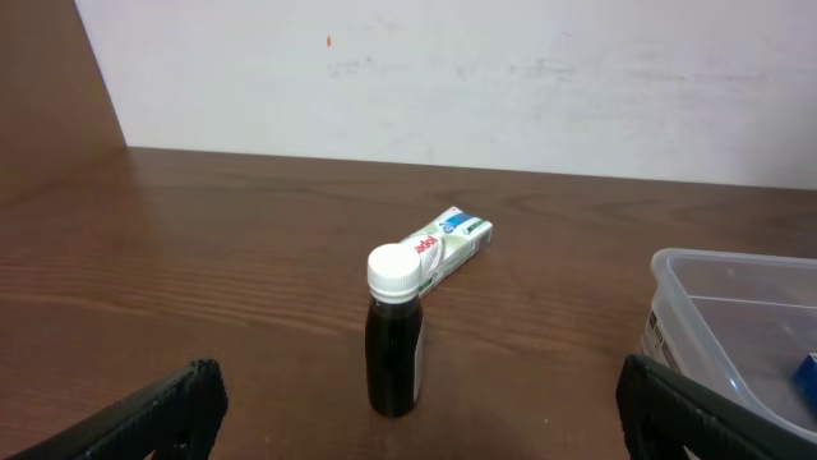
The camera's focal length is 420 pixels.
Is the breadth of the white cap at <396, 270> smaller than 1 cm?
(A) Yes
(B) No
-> B
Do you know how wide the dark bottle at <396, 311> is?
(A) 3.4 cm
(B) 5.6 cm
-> A
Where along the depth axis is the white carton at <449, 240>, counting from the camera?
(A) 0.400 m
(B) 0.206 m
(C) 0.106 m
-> A
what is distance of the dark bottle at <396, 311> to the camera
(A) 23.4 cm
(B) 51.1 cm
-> A
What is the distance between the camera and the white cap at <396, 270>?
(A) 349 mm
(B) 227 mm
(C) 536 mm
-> B
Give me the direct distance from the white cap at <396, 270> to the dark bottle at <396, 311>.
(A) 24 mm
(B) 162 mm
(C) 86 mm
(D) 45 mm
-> A
